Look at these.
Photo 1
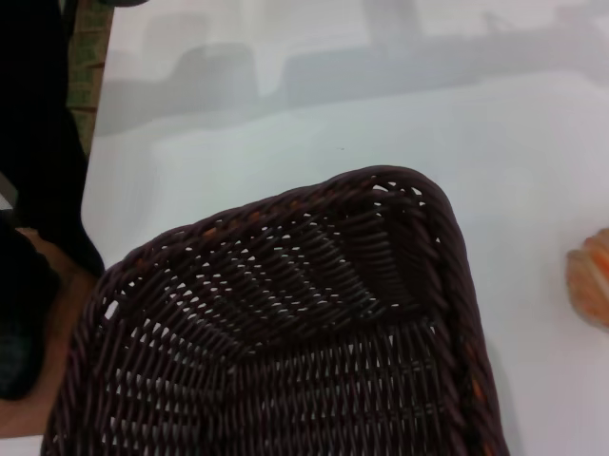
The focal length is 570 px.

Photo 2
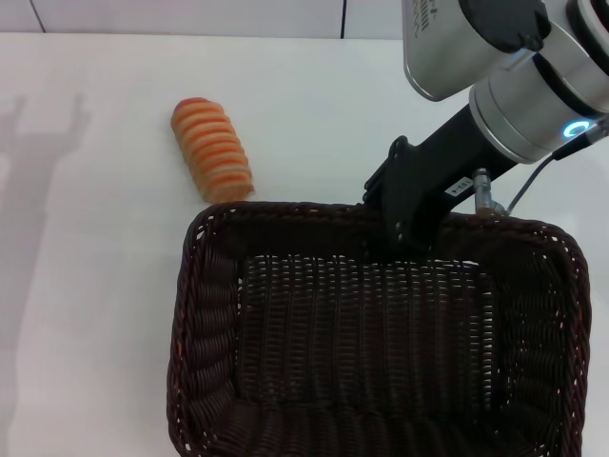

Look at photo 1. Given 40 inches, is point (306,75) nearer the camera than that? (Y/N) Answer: Y.
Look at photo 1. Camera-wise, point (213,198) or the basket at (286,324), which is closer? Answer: The nearer one is the basket at (286,324).
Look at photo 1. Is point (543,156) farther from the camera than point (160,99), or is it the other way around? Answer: The farther one is point (160,99).
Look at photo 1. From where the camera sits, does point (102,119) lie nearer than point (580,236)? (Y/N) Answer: N.
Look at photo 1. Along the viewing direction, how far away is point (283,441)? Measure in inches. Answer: Depth: 13.5 inches.
